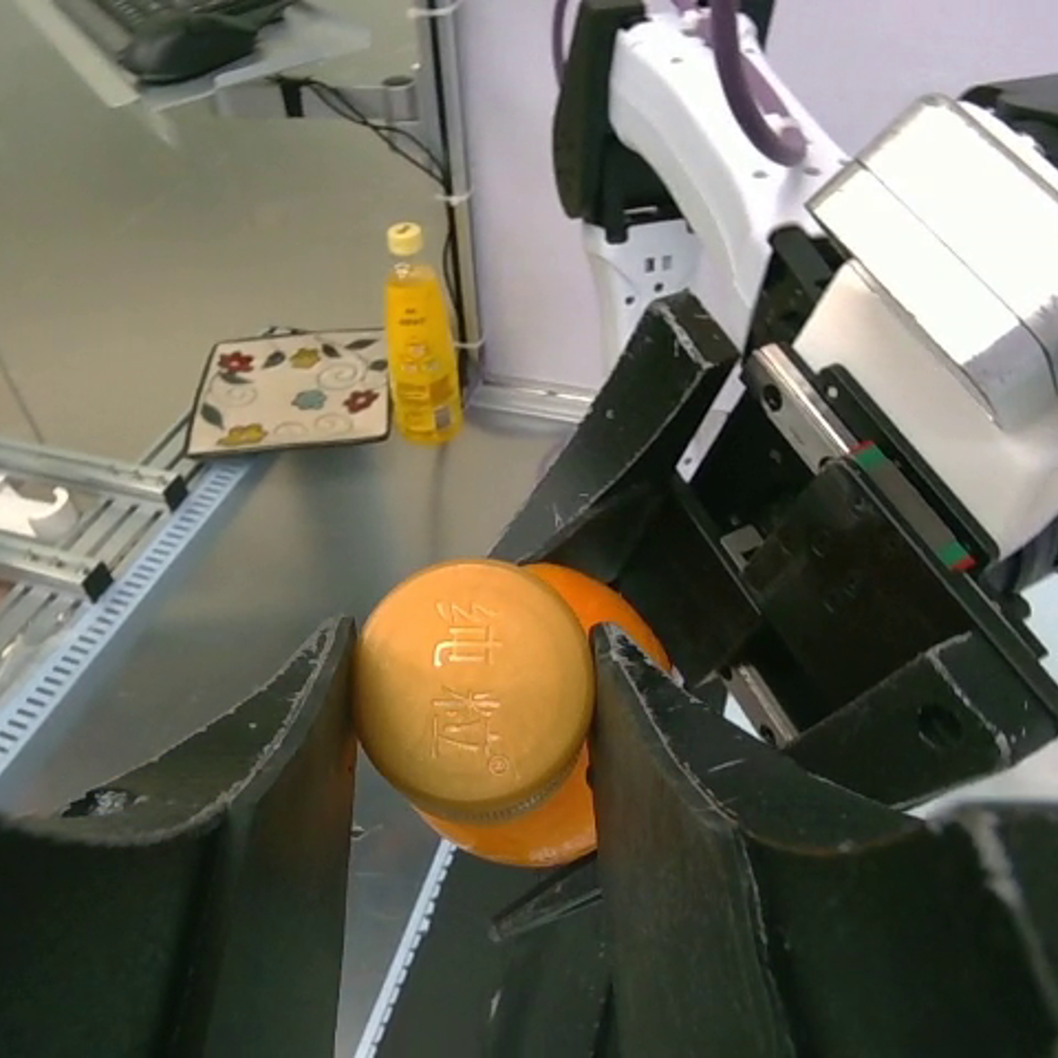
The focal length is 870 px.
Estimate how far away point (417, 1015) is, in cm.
50.7
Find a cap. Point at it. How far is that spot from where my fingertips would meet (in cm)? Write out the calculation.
Where the fingertips would meet: at (478, 632), depth ≈ 14.9 cm
Cap: at (472, 662), depth ≈ 13.1 cm
Forward = object depth - fingertip depth = 13.1 - 14.9 = -1.8 cm
Right of the fingertips ≈ -0.1 cm
Down from the fingertips ≈ 0.2 cm
Distance = sqrt(forward^2 + right^2 + down^2) = sqrt((-1.8)^2 + (-0.1)^2 + 0.2^2) = 1.8 cm
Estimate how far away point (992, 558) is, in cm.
15.8
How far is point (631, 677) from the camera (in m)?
0.110
